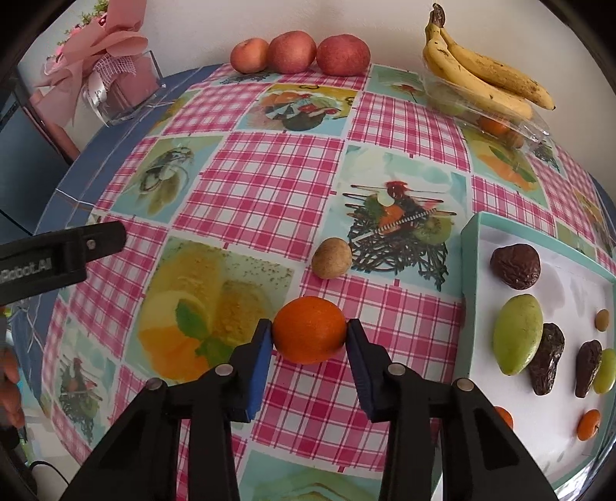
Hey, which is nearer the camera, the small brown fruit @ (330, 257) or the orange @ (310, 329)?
the orange
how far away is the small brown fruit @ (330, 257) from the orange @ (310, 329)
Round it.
5 cm
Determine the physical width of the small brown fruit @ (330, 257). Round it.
2 cm
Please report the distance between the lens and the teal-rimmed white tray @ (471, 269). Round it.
12 cm
